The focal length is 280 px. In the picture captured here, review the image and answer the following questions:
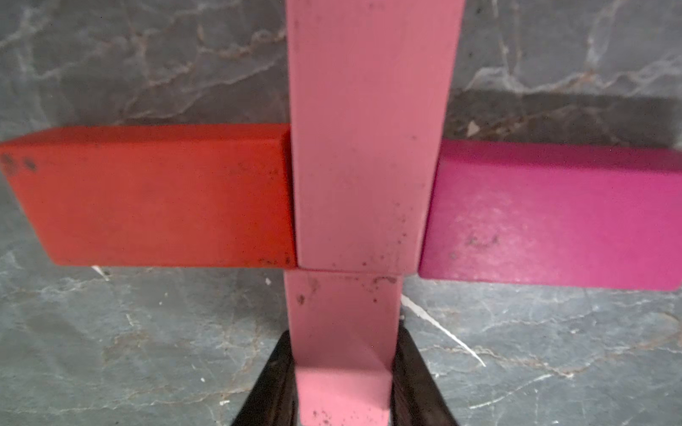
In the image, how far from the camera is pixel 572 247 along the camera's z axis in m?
0.062

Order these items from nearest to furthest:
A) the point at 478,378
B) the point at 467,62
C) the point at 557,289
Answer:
the point at 467,62
the point at 557,289
the point at 478,378

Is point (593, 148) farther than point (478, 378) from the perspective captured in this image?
No

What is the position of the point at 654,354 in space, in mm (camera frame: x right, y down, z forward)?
(105, 44, 97)

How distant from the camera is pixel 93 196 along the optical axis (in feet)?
0.201

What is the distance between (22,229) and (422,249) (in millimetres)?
114

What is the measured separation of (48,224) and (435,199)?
0.282 feet

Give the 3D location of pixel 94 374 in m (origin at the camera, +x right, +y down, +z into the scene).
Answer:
(-0.095, 0.058, 0.116)

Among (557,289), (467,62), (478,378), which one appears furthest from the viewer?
(478,378)

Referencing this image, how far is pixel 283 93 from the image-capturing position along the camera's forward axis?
0.205 ft

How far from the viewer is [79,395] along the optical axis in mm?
123

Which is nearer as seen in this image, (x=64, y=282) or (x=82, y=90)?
(x=82, y=90)

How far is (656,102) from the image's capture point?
60 mm

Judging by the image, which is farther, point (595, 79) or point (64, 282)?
point (64, 282)

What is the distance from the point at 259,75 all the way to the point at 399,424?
8.6 centimetres

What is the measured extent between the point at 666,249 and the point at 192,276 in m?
0.121

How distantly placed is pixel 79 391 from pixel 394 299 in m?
0.138

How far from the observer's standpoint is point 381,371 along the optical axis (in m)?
0.081

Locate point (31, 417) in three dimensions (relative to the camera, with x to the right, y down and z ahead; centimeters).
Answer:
(-13.5, 8.3, 13.3)

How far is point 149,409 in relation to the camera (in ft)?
0.412

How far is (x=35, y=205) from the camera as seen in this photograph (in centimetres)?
6.3

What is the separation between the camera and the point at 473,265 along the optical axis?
0.065 m
